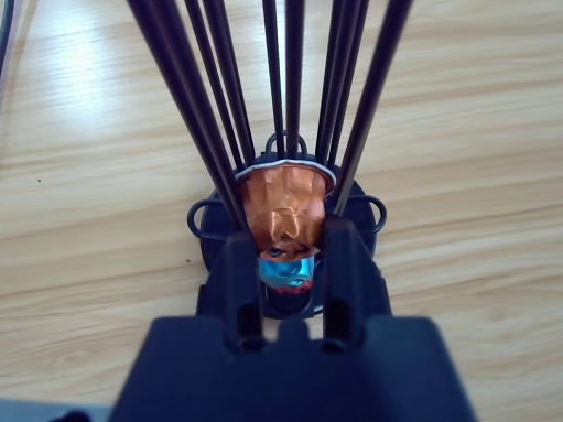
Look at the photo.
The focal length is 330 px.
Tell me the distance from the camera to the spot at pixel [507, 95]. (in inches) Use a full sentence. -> The distance from the camera to the spot at pixel [507, 95] comes out to 10.0 in.
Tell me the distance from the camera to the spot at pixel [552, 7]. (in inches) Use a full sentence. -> The distance from the camera to the spot at pixel [552, 7] comes out to 11.5 in.
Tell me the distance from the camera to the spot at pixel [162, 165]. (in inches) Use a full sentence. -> The distance from the camera to the spot at pixel [162, 165] comes out to 9.2 in.
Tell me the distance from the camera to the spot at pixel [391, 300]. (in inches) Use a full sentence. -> The distance from the camera to the spot at pixel [391, 300] comes out to 7.7 in.
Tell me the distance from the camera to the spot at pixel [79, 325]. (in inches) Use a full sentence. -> The distance from the camera to the spot at pixel [79, 325] comes out to 7.6 in.
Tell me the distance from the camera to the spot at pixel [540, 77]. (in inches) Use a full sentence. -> The distance from the camera to the spot at pixel [540, 77] comes out to 10.3 in.
